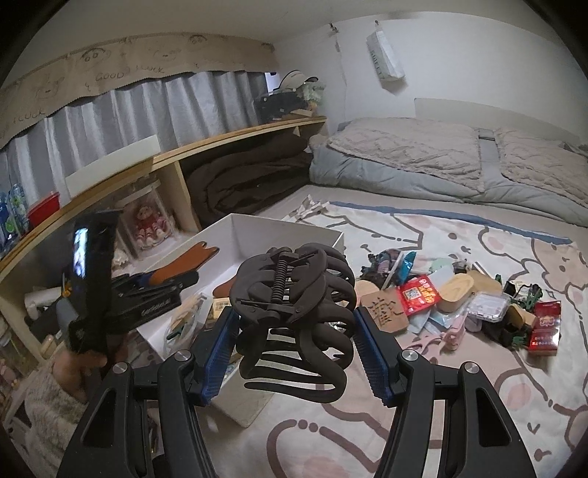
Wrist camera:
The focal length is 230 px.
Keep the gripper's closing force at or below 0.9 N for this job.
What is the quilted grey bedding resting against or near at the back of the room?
The quilted bedding is next to the white wall.
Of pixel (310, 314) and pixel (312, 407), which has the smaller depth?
pixel (310, 314)
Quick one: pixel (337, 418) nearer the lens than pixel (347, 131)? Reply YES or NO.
YES
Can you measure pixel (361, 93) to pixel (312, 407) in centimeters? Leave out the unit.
141.6
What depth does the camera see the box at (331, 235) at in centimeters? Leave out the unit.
37.6
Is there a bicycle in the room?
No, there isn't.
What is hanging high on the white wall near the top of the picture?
It is a whitish bag or packet hanging on the wall.
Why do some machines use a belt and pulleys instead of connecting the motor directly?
A belt and pulleys can carry power to another shaft and change its speed or turning force.
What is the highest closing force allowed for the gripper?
0.9 N
